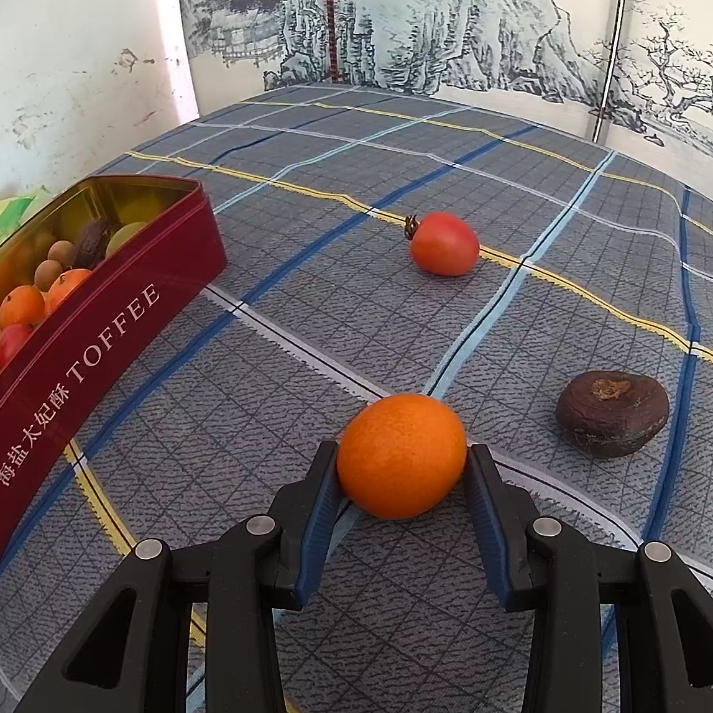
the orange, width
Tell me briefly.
About 0.039 m.

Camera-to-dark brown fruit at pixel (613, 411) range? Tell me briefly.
Its depth is about 0.112 m.

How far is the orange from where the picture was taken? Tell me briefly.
0.097 m or so.

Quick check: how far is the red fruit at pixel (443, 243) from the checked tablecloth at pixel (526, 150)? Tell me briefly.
I get 0.242 m.

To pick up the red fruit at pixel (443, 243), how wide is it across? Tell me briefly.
My estimate is 0.035 m.

